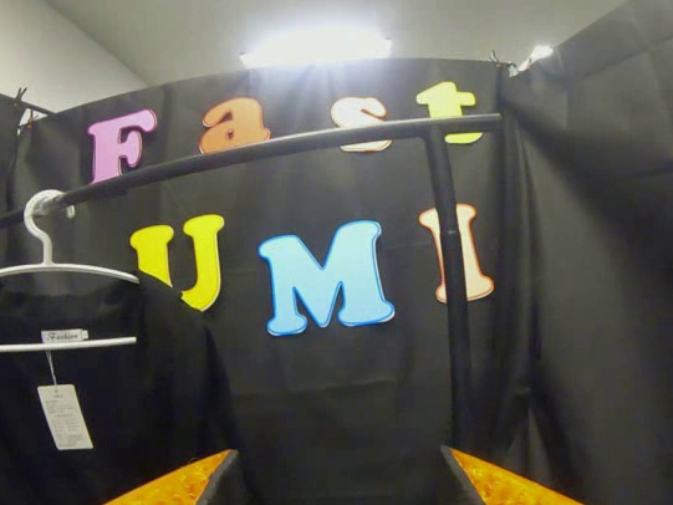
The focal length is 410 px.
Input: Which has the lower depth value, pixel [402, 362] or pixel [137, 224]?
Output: pixel [402, 362]
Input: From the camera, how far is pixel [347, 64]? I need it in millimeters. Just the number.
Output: 1283
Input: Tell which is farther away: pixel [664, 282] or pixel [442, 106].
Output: pixel [442, 106]
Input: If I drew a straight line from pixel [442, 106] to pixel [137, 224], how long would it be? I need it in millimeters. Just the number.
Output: 1056
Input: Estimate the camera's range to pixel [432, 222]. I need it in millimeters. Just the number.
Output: 1056
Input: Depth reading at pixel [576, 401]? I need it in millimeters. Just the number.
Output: 732
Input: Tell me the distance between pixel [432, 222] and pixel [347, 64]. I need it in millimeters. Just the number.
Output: 745
